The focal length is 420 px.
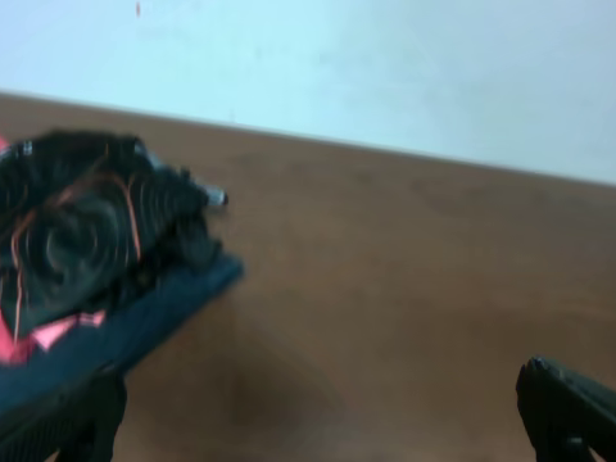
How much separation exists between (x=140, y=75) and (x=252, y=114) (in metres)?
0.18

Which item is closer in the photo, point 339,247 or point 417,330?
point 417,330

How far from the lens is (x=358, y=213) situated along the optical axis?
613mm

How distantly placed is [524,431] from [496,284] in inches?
7.83

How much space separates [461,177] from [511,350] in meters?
0.35

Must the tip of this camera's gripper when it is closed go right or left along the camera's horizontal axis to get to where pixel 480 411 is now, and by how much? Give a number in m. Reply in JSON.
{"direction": "right", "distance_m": 0.175}

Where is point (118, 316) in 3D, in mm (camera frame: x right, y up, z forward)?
(-163, -74, 365)

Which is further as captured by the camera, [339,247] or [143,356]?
[339,247]

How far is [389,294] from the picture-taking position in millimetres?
510

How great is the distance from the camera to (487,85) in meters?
0.68

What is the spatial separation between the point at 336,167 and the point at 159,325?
1.308 ft

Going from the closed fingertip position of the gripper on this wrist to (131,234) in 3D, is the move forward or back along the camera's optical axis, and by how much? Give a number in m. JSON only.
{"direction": "forward", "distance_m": 0.273}

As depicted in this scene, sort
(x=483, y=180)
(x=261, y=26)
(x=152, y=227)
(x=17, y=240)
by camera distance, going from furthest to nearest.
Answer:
(x=483, y=180) > (x=261, y=26) > (x=152, y=227) > (x=17, y=240)

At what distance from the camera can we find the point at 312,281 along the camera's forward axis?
505mm

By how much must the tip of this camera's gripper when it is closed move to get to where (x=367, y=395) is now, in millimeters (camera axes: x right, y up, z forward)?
(57, -130, 316)

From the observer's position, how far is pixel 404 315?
0.49m

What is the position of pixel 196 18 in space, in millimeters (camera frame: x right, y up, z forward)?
(-160, 306, 604)

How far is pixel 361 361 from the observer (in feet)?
1.44

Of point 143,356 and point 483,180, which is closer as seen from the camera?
point 143,356

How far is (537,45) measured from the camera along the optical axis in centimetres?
63.4

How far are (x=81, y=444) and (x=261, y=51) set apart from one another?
2.086 feet

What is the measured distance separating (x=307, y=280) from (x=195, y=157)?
0.28 meters

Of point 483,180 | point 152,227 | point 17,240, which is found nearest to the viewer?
point 17,240

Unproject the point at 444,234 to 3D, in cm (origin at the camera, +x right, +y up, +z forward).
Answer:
(20.3, -0.5, 61.3)

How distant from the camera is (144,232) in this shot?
37.5cm

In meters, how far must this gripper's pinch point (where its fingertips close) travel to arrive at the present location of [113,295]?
0.31

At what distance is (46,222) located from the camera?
1.112 ft
